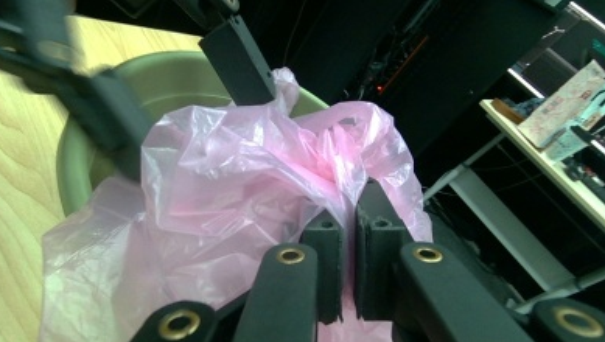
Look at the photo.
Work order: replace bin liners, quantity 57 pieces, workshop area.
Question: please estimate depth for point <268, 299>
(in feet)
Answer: It's about 0.2 feet away.

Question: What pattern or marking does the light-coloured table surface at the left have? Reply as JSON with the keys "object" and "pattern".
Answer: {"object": "table surface", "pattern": "wood grain"}

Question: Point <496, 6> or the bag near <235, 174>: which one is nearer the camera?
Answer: Closer: the bag near <235, 174>

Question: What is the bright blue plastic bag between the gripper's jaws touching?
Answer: The bag is pink, not blue; it touches the black jaws and the bin.

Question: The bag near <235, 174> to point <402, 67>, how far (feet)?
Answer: Roughly 6.7 feet in a straight line.

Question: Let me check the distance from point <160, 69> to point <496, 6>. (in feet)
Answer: Roughly 5.7 feet.

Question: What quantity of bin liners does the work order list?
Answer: 57 pieces

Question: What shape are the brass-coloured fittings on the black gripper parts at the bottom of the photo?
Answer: They are round rings with a hole in the middle.

